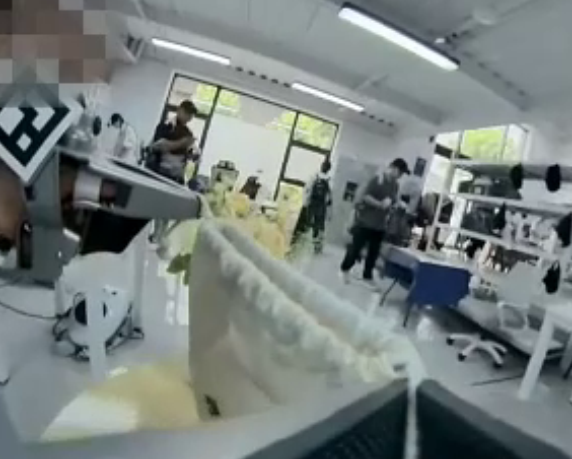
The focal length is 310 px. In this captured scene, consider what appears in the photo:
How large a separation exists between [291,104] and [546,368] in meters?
5.635

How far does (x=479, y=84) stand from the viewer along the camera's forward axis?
275.3 centimetres

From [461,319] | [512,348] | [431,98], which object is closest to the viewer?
[512,348]

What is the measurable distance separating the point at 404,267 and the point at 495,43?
243.7cm

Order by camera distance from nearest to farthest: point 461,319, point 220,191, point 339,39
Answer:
point 220,191
point 461,319
point 339,39

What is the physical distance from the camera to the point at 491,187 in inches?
112.53

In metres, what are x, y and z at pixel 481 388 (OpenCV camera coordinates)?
(1.252, 1.147, 1.656)

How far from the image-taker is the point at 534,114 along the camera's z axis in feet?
8.804

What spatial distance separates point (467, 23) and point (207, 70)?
486.0cm

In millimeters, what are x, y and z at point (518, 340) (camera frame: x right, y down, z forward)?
(1892, 999, 1987)

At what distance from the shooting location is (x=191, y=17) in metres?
4.074

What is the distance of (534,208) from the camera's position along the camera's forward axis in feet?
6.952

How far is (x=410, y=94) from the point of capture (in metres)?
4.277

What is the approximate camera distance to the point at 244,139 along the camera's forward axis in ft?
19.374

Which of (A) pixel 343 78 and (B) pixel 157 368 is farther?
(A) pixel 343 78

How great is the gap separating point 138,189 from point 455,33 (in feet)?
10.041

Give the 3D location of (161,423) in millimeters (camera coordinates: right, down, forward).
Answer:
(-188, 253, 402)

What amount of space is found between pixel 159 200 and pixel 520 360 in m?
2.941

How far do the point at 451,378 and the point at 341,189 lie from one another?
4.504 metres

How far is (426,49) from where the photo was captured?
2.295 m

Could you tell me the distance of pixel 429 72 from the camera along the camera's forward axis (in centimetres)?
331.4

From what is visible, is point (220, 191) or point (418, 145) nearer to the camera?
point (220, 191)

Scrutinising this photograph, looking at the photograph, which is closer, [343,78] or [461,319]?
[461,319]
